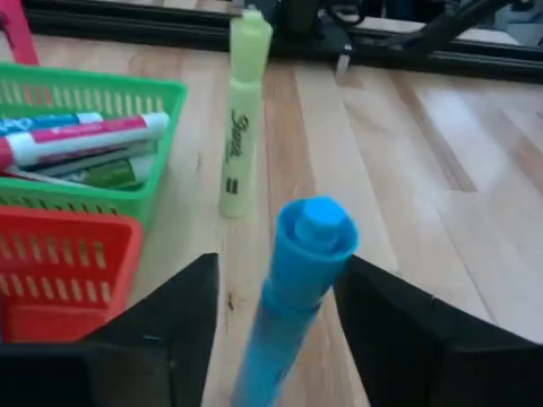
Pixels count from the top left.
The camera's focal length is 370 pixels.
[request] To avoid a collision with the green bin near <52, 192>, should the gripper sidestep left or right?
A: left
B: right
[reply] B
[request] Hey, is the blue marker near <306, 266> more than 1.3 centimeters away from the gripper's fingertips if you measure in a straight line?
A: Yes
B: No
[reply] A
[request] The blue marker near <306, 266> is fixed. To meet it, should the green bin near <52, 192> go farther from the camera or closer to the camera? Pick one of those two.
A: farther
B: closer
[reply] B
[request] In this photo, which way must the blue marker near <306, 266> travel vertically to reach the green bin near <52, 192>: up or down?
A: up
B: down
[reply] A
